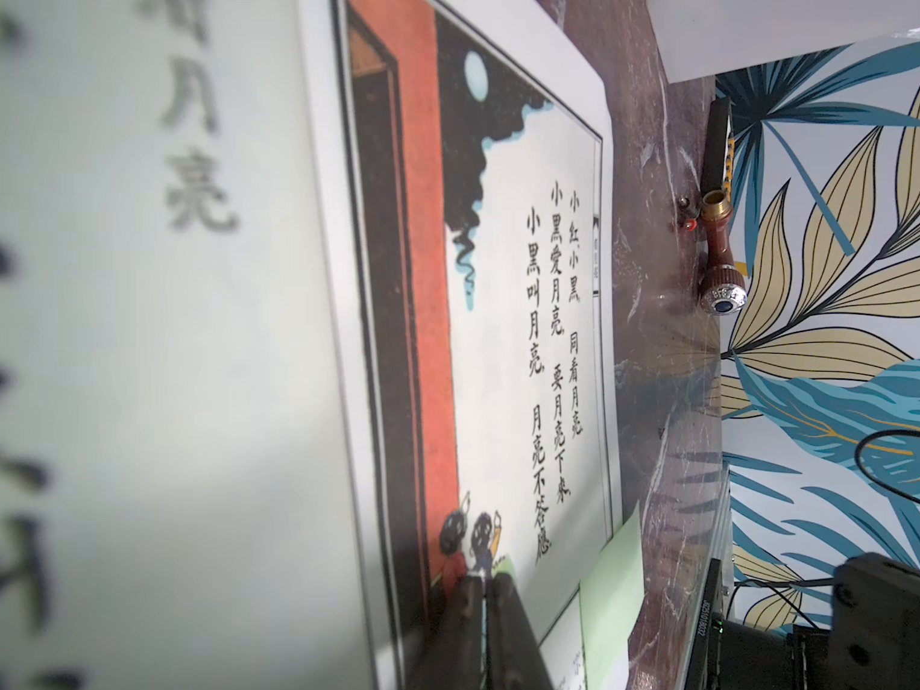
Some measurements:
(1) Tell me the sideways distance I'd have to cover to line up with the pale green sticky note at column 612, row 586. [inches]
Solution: right 2.4
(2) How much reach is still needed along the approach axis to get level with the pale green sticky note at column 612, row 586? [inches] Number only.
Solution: 2.5
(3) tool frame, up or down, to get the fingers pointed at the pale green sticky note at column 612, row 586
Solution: down
